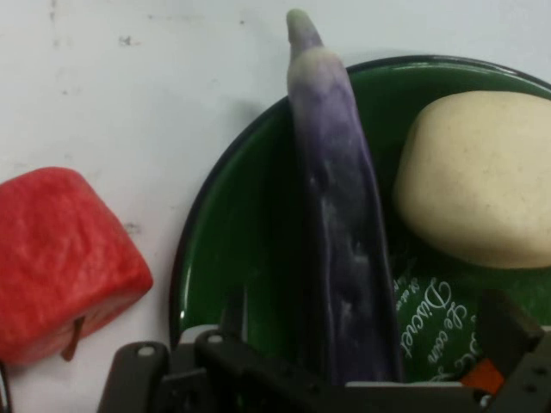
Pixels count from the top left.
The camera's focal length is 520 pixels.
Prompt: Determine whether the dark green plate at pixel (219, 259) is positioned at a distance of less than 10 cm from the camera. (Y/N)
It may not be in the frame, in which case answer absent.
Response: N

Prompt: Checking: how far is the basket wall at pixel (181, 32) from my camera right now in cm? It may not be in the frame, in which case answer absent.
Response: absent

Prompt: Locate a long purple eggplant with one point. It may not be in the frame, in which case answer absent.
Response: (340, 216)

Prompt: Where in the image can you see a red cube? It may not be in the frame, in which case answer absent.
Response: (60, 259)

